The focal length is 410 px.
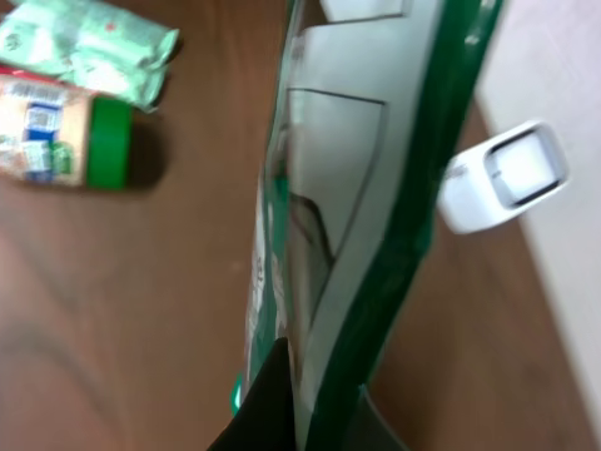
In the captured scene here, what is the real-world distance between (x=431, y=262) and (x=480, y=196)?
3.53 inches

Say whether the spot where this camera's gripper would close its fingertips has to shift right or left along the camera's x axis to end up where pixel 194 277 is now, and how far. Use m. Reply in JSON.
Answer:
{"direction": "left", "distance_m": 0.088}

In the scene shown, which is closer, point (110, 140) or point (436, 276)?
point (110, 140)

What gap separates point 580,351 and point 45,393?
0.61m

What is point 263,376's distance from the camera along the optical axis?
3.06 inches

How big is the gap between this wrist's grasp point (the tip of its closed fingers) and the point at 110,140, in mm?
236

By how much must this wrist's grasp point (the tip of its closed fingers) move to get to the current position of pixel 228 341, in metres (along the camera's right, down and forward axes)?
(-0.061, 0.063, 0.249)

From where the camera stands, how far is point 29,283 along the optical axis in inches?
11.33

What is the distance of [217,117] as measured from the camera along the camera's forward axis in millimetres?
373

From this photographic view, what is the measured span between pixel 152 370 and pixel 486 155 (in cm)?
38.4

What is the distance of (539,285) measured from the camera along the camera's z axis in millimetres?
537

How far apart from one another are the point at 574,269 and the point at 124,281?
524 mm

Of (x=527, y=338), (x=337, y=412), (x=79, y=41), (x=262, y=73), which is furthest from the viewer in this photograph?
(x=527, y=338)

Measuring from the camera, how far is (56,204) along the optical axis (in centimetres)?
30.4

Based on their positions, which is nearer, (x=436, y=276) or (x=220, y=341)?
(x=220, y=341)

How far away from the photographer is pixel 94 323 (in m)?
0.30

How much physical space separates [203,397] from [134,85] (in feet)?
0.84

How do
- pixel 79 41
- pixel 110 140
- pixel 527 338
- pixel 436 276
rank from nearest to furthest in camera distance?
pixel 110 140, pixel 79 41, pixel 436 276, pixel 527 338

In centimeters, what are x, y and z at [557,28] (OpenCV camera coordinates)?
(29.2, -22.4, 45.5)

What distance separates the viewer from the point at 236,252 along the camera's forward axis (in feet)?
1.18

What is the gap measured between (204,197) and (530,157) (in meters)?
0.35

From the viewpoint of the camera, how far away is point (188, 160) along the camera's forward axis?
0.35 meters

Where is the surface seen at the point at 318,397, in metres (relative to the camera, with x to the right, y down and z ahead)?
(0.003, 0.029, 0.068)

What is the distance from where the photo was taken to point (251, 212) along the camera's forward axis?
1.224 feet

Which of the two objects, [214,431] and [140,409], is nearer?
[140,409]

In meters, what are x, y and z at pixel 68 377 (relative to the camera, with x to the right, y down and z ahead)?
(-0.166, 0.109, 0.289)

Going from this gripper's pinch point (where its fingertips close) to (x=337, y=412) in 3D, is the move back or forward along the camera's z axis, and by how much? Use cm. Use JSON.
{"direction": "back", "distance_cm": 3.0}
